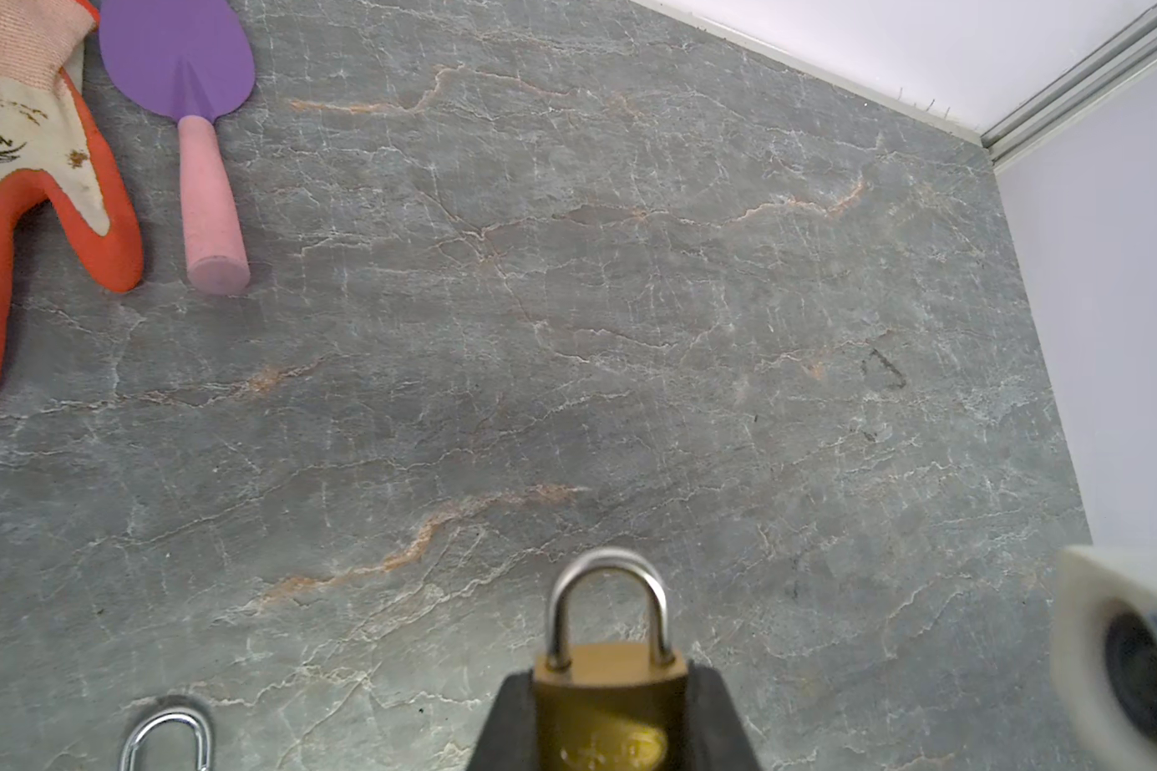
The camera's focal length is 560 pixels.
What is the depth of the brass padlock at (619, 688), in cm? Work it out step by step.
Physical size ≈ 2.3 cm
Edges: (533, 686), (684, 691)
Size in pixels = sqrt((684 - 533)^2 + (691 - 686)^2) = 151 px
Distance from the camera = focal length * physical size / size in pixels = 560 * 2.3 / 151 = 8.5 cm
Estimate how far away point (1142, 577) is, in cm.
8.6
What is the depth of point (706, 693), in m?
0.083
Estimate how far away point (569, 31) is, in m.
0.456
